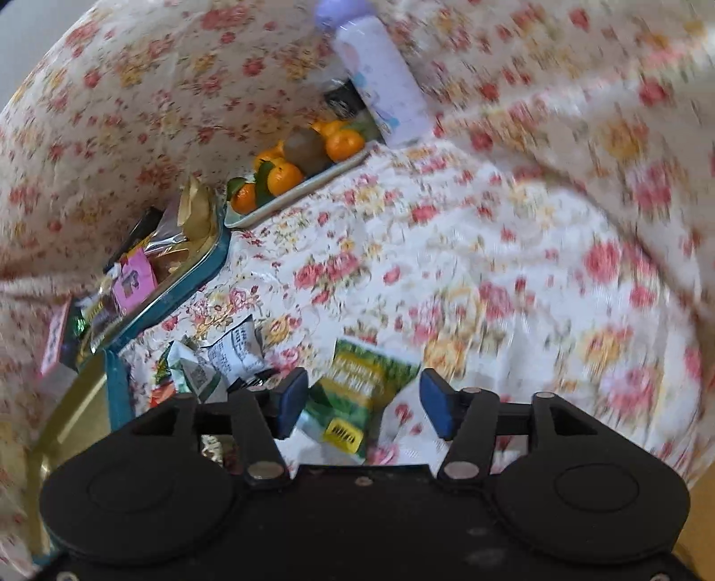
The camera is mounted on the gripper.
Need the camera-distance difference: point (x=406, y=203) minus point (x=633, y=153). Answer in centimeters.
15.1
Compared with point (x=435, y=126), is point (x=623, y=173) closer to the camera?
Yes
Estimate how far from the lens point (x=408, y=393) is. Answer in centimeters.
17.8
Taking depth into account, what's the distance between point (x=435, y=126) and point (x=623, y=173)? Answer in centimeters.
22.5
How far is point (x=216, y=486) from where the picture was taken? Answer in centimeters.
4.8
camera to point (x=161, y=388) distance pls
Answer in centimeters.
25.1
What's the as-the-crow-flies distance from point (x=406, y=203) to point (x=408, y=393)? Answer in centimeters.
16.6
